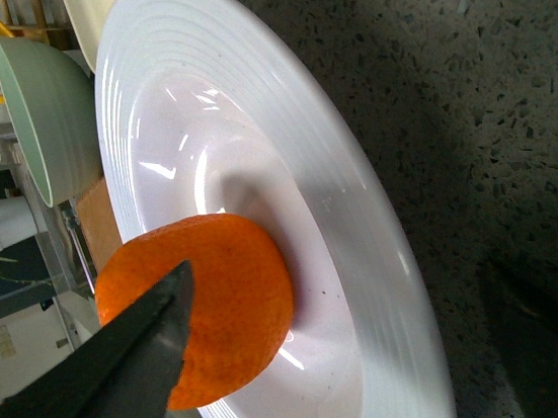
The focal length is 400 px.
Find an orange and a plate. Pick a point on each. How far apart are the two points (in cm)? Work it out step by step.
Orange: at (243, 309), depth ≈ 13.5 cm
Plate: at (217, 123), depth ≈ 16.3 cm
Gap across the image ≈ 6.7 cm
Depth gap = 16.3 - 13.5 = 2.8 cm
Straight-line distance = √(gap across the image² + depth gap²) = √(6.7² + 2.8²) = 7.3 cm
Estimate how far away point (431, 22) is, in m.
0.09
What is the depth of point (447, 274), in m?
0.10
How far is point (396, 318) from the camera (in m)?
0.08
